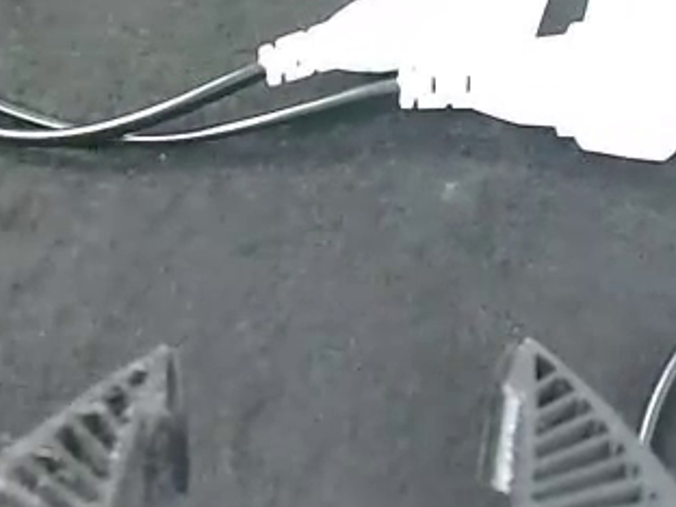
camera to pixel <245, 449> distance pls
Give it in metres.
~0.188 metres

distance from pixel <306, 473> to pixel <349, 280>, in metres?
~0.040 metres

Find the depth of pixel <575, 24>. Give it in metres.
~0.203 metres

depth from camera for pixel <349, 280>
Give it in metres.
~0.201 metres

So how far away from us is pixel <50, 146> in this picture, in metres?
~0.212 metres

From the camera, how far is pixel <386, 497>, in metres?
~0.185 metres

